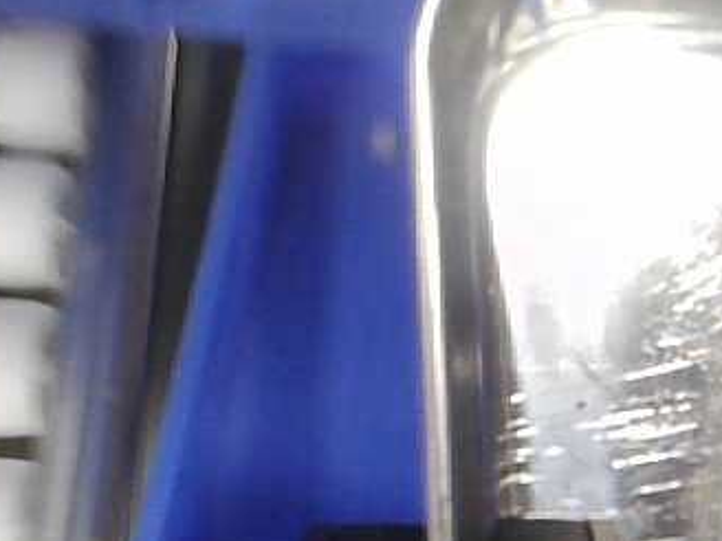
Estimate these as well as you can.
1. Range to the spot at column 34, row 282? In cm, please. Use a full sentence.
Looking through the camera, the spot at column 34, row 282 is about 28.6 centimeters away.
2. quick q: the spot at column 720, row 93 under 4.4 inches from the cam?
no
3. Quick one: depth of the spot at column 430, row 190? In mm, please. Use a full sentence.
In camera coordinates, the spot at column 430, row 190 has a depth of 143 millimeters.
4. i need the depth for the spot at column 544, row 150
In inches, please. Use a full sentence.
The depth of the spot at column 544, row 150 is 6.4 inches.
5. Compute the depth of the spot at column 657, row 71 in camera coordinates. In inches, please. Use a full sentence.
The distance from the camera to the spot at column 657, row 71 is 6.5 inches.
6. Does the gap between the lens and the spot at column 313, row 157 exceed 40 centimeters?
yes
